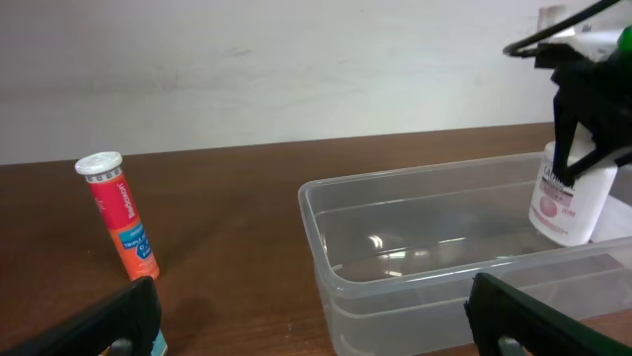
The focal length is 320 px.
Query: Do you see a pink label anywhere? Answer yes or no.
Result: yes
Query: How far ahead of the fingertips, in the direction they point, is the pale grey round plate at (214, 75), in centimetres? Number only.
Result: no pale grey round plate in view
